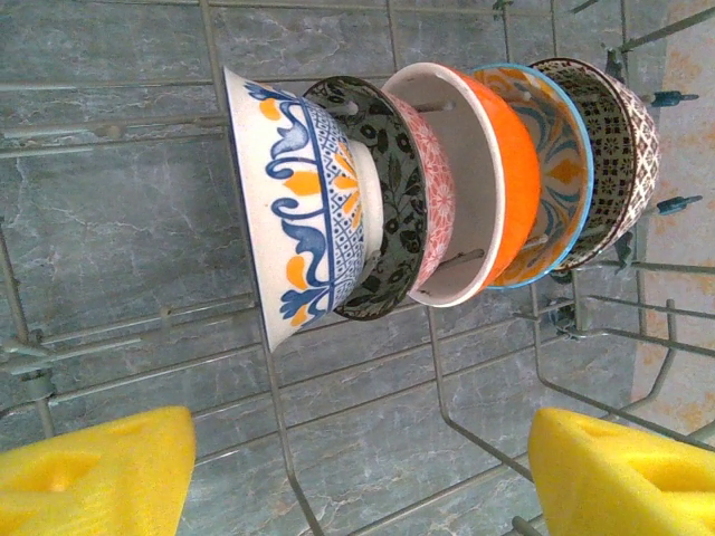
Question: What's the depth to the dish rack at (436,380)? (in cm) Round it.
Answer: Roughly 33 centimeters.

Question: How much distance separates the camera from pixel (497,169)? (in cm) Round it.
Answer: Roughly 17 centimeters.

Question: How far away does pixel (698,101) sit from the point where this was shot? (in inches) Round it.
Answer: Roughly 18 inches.

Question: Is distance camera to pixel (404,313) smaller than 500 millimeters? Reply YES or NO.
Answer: YES.

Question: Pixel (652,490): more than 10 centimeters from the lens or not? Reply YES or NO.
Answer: NO.

